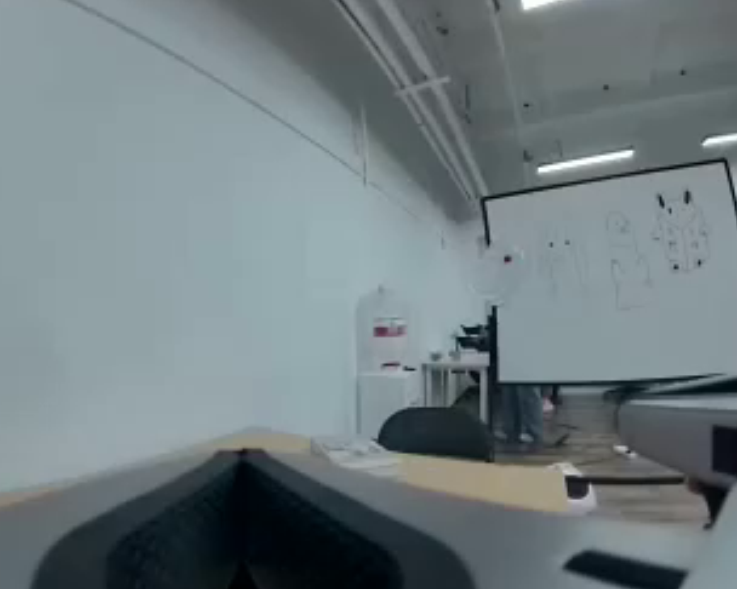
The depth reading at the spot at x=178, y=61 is 3.3 feet.
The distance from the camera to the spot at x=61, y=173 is 2.1 feet.
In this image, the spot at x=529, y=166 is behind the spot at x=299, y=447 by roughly 12.2 feet.
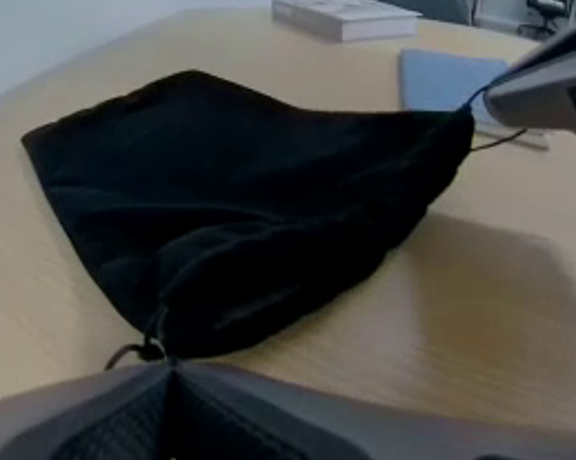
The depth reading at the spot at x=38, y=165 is 0.8 feet.
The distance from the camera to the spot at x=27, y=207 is 0.7 feet.
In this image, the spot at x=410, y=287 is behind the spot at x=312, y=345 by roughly 0.1 feet.
